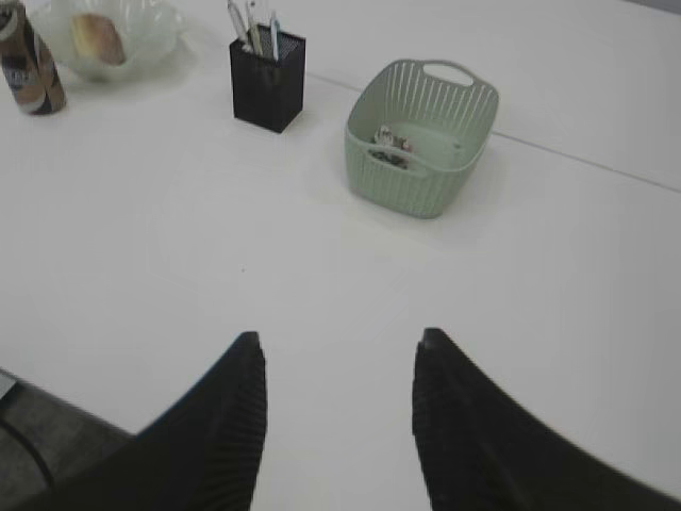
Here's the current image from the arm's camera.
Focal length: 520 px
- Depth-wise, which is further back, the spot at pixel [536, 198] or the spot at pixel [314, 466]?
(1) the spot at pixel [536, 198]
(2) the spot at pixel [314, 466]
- 1
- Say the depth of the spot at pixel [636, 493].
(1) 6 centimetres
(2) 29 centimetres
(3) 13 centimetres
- 1
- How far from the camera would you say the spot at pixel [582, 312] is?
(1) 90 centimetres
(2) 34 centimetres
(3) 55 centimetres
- 3
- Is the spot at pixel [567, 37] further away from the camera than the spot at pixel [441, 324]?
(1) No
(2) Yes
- 2
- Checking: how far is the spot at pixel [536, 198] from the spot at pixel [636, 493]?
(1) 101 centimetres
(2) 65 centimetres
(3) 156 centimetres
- 2
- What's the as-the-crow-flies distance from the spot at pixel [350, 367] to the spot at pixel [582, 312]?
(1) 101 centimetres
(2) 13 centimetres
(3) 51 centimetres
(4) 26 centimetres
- 4
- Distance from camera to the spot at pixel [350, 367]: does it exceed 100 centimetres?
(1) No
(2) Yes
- 1
